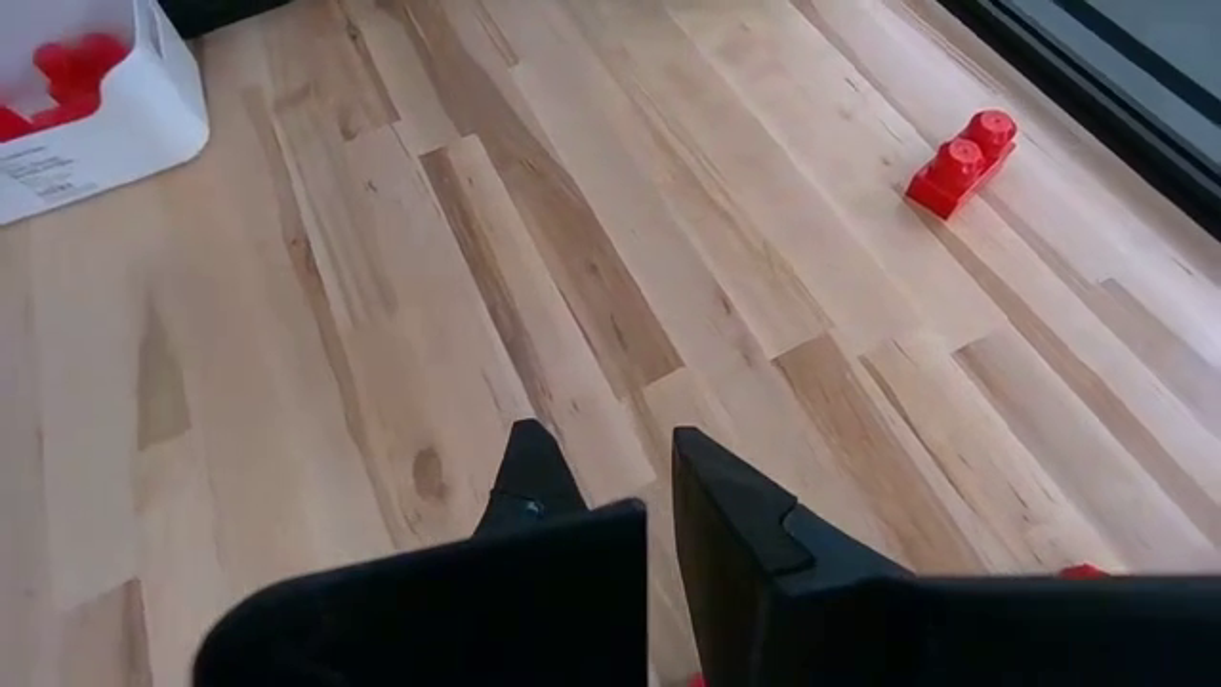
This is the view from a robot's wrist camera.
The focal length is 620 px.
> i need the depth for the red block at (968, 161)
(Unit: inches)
14.2 in
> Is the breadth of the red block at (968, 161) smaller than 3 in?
Yes
